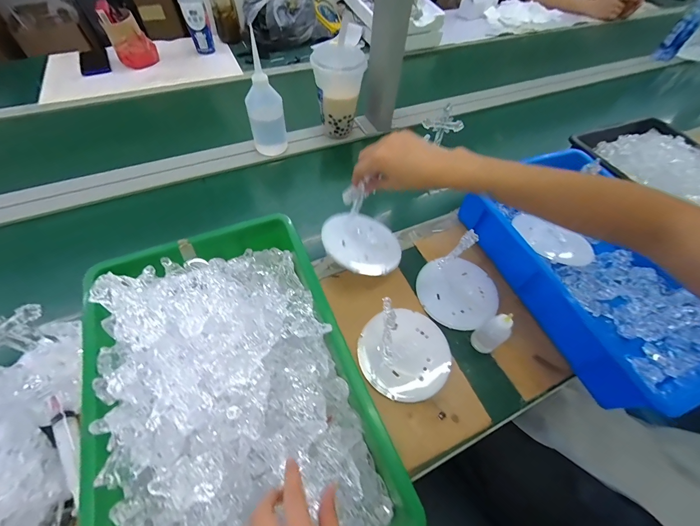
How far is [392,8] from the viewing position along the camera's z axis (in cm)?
57.8

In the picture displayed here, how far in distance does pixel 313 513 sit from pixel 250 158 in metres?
0.67

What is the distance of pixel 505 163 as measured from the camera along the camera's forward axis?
32.3 centimetres

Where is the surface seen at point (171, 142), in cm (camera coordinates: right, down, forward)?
(-55.7, -37.5, 93.7)

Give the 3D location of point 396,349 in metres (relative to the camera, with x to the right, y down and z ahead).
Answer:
(0.067, 0.125, 0.434)

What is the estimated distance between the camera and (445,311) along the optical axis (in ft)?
1.56

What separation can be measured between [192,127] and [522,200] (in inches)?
37.91

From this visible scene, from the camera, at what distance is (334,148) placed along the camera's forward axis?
74.7 centimetres

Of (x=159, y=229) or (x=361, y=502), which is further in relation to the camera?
(x=159, y=229)

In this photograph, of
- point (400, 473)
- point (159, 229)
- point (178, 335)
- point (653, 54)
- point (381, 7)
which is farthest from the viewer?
point (653, 54)

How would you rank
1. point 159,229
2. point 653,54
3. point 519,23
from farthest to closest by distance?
point 519,23 → point 653,54 → point 159,229

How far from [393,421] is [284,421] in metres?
0.14

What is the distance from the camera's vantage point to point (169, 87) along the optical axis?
86.8 cm

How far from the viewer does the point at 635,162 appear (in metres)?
0.59

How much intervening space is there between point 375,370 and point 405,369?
0.138ft

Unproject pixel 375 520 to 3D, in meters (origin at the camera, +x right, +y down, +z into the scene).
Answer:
(0.026, 0.255, 0.297)

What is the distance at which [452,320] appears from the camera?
468 mm

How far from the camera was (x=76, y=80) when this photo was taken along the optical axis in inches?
32.99

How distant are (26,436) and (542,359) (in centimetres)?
65.1

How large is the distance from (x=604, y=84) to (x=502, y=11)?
748mm

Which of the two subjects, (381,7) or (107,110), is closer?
(381,7)

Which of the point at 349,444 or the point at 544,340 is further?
the point at 544,340

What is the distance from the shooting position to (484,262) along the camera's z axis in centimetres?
53.5
